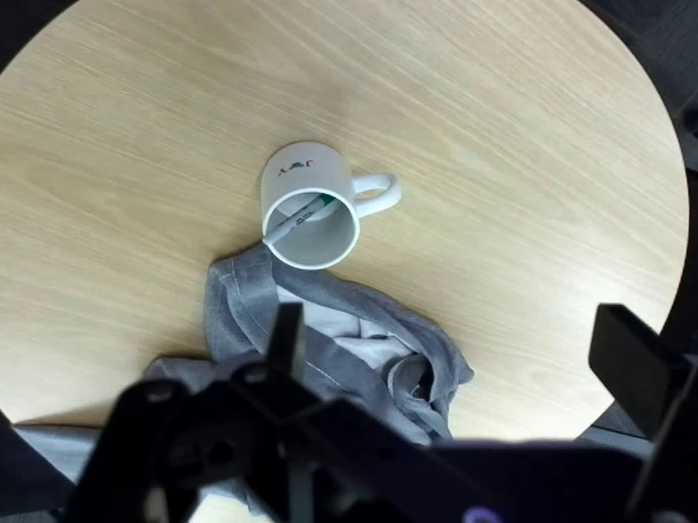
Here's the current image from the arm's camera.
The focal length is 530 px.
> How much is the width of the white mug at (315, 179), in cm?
11 cm
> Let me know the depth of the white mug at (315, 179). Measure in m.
0.49 m
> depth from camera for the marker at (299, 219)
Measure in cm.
51 cm
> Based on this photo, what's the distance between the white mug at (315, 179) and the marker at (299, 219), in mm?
46 mm
